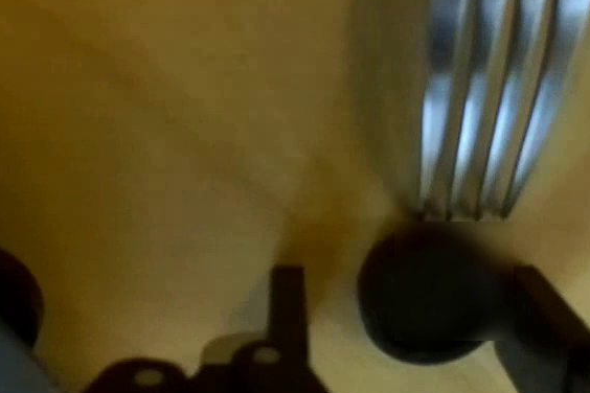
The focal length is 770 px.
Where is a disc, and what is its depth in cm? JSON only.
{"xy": [422, 302], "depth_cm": 15.9}
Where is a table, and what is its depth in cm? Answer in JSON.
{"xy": [160, 101], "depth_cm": 14.8}
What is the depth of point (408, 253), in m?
0.156
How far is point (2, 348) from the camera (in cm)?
15.1
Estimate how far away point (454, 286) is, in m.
0.158
